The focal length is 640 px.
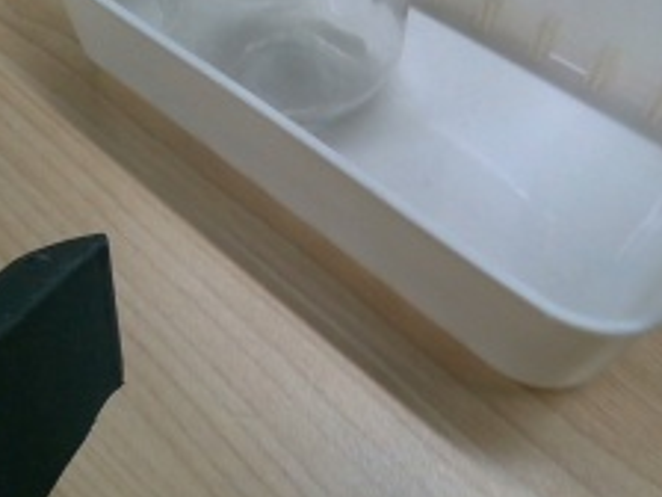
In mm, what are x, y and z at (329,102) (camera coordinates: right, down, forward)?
(0, -47, 204)

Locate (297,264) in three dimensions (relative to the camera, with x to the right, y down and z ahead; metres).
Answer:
(-0.010, 0.005, 0.195)

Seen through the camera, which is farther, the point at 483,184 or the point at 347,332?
the point at 483,184

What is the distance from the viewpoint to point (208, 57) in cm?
19.3

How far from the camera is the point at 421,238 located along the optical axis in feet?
0.48

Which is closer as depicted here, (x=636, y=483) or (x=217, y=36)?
(x=636, y=483)

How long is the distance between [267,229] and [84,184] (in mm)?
63

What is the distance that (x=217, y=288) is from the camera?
189 mm

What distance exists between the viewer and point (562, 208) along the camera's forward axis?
8.16 inches

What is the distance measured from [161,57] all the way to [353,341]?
0.10 meters

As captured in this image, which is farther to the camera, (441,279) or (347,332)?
(347,332)

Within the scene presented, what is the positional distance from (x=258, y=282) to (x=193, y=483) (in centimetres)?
5.8

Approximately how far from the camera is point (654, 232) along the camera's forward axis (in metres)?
0.20

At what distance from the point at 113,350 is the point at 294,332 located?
0.09 m

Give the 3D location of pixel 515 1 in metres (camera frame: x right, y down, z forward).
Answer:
(0.071, -0.095, 0.241)

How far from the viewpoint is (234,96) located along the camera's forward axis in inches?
6.43

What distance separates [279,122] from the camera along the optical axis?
0.515 ft

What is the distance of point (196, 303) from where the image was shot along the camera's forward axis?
186 mm

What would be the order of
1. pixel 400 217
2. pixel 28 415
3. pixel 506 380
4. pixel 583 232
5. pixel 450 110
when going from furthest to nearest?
pixel 450 110
pixel 583 232
pixel 506 380
pixel 400 217
pixel 28 415

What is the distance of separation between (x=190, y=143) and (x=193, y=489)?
11.5cm

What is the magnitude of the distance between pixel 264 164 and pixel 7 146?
9.9cm

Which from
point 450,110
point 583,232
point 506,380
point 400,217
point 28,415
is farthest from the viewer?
point 450,110

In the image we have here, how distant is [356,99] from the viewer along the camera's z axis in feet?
0.69
